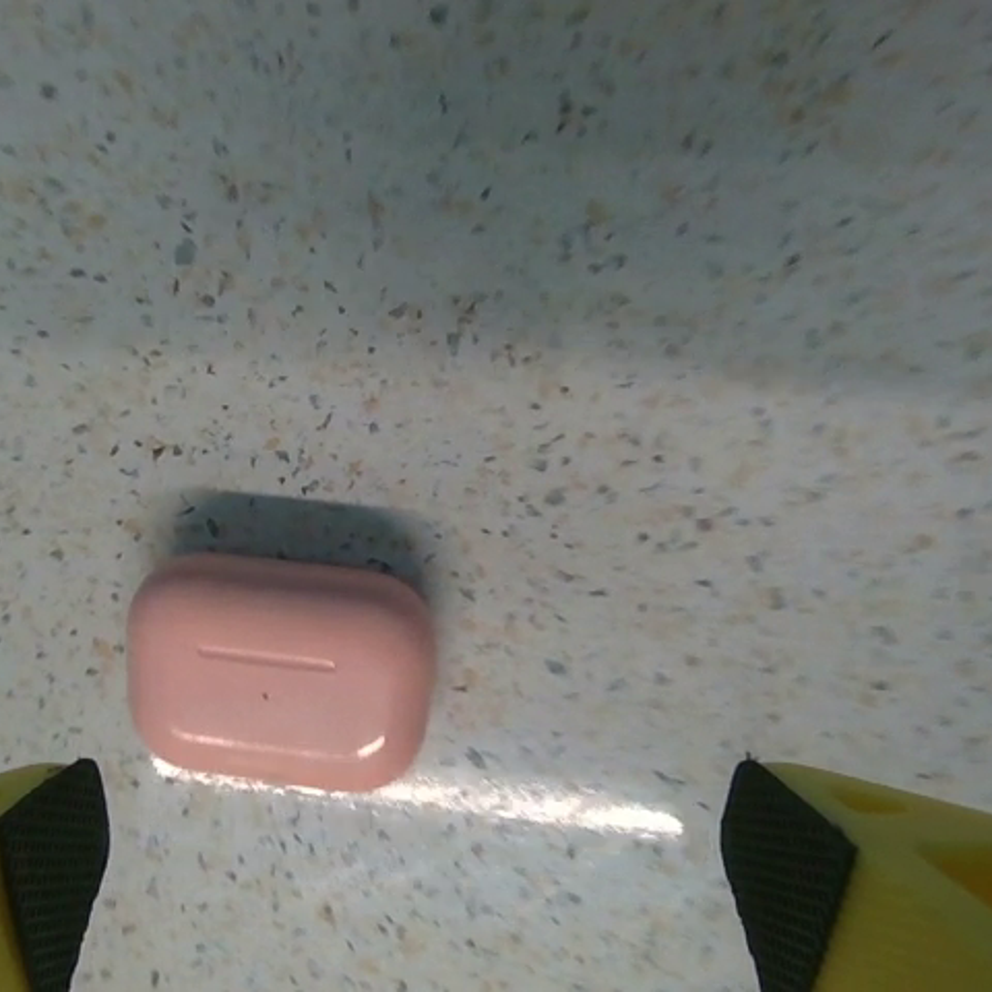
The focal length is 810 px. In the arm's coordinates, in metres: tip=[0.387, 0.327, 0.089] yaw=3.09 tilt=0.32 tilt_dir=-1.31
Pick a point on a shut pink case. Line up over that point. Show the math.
Shut pink case: pixel (280, 670)
Going straight down, the gripper lands at: (442, 633)
Gap right in the picture: about -0.029 m
Gap up in the picture: about -0.004 m
Picture right, in the arm's axes = (cos(yaw), sin(yaw)) = (cos(3.09), sin(3.09)) = (-0.999, 0.052)
Picture up, in the arm's axes = (-sin(yaw), cos(yaw)) = (-0.052, -0.999)
Move = gap right * picture right + gap up * picture up = -0.029 * (-0.999, 0.052) + (-0.004) * (-0.052, -0.999) = (0.029, 0.002) m
New position = tip + move = (0.387, 0.327) + (0.029, 0.002) = (0.416, 0.329) m
Length of the move = sqrt(0.029^2 + 0.002^2) = 0.029 m
Lined up before the move (within 0.02 m)? 0.029 >= 0.02, so no
